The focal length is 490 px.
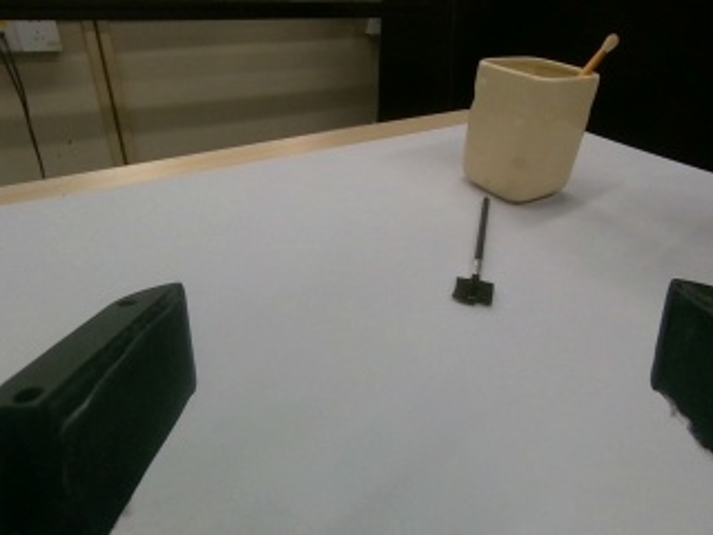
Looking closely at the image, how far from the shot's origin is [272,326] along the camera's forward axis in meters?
0.28

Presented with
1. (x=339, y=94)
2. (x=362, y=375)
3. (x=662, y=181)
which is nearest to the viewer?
(x=362, y=375)

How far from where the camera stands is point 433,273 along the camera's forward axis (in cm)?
33.2

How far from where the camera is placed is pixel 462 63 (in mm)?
1435

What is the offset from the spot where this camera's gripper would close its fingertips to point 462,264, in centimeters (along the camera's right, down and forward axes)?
(6.2, -1.0, 23.0)

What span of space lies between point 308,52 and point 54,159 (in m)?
0.85

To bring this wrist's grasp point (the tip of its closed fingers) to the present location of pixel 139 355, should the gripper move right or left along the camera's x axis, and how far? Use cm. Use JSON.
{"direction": "left", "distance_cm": 4.8}

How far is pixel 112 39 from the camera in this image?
130.6 cm

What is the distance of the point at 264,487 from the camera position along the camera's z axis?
195 millimetres

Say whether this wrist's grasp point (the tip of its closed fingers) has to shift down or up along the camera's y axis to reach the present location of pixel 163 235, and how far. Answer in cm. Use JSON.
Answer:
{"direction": "up", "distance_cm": 3.1}

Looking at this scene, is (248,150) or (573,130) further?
(248,150)

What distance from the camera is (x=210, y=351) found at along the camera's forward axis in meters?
0.26

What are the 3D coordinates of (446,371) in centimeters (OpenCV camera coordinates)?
(4.8, 5.5, 25.3)

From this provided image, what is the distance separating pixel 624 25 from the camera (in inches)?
39.88

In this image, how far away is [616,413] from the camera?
0.23 m

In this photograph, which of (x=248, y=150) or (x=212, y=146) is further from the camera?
(x=212, y=146)

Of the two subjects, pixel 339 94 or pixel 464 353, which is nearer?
pixel 464 353

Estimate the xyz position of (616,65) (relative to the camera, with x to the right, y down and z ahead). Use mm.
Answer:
(578, -449, 1049)

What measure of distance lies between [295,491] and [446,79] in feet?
4.80

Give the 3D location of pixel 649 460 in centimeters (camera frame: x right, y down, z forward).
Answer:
(13.2, 8.7, 21.2)

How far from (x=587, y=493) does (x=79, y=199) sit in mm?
400

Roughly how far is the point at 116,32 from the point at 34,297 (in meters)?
1.29

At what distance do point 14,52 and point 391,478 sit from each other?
141.3 cm

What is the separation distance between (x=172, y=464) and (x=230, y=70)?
1.53 meters

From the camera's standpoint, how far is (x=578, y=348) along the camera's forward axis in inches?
10.75

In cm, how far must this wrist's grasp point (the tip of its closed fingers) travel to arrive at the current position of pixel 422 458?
12.2

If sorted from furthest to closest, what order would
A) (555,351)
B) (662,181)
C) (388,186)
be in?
(662,181) > (388,186) > (555,351)
